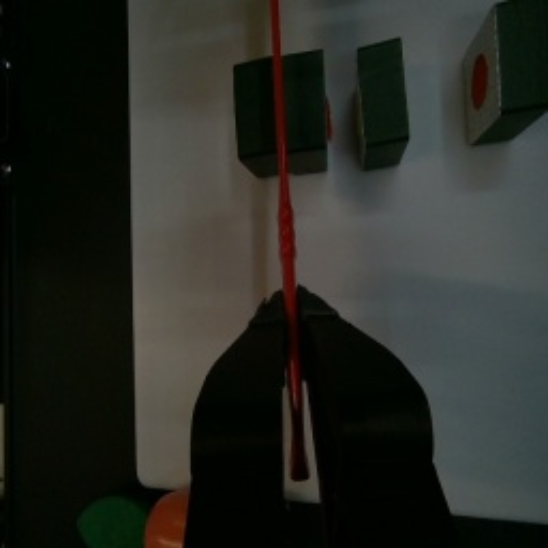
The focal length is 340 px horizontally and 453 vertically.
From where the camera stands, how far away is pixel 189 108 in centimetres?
19.7

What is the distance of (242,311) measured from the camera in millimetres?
195

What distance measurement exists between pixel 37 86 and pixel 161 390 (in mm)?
171

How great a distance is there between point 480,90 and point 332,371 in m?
0.130

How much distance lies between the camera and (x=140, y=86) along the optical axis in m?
0.203

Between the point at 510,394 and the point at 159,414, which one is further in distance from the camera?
the point at 159,414

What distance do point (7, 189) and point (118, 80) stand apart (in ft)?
0.328

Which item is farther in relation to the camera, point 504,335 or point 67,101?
point 67,101

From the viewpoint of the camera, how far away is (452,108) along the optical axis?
0.557 feet

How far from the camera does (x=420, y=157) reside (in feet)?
0.570

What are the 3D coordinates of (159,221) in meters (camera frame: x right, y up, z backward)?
(-0.071, 0.024, -0.204)

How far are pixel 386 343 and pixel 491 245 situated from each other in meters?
0.065

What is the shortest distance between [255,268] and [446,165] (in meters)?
0.109

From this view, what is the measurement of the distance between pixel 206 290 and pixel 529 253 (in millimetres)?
172

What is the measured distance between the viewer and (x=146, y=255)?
207 mm

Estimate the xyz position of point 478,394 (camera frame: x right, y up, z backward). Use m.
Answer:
(0.106, -0.047, -0.174)

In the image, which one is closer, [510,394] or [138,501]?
[510,394]

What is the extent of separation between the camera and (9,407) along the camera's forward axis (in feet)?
0.766

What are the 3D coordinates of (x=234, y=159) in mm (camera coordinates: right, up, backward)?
(-24, 50, -193)

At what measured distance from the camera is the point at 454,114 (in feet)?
0.557

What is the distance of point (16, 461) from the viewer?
0.770ft
